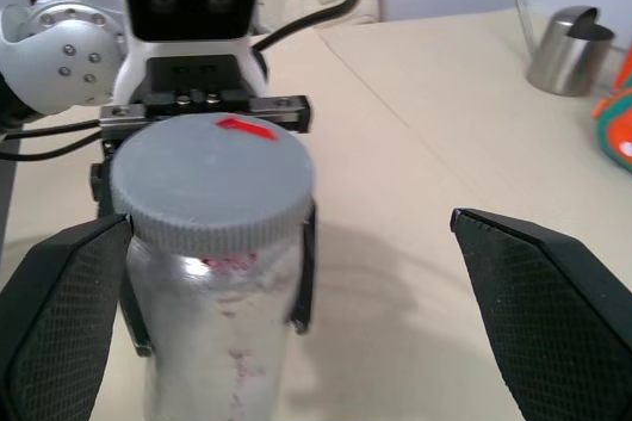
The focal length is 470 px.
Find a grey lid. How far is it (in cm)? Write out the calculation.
Pixel: (209, 185)
Opposite edges: (111, 184), (313, 184)
Span in pixels = 313 - 111 = 202 px
Real span ≈ 4.7 cm
Distance = focal length · real span / span in pixels = 470 · 4.7 / 202 = 10.9 cm
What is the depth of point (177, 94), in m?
0.166
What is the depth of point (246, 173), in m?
0.112
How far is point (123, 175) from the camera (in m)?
0.113
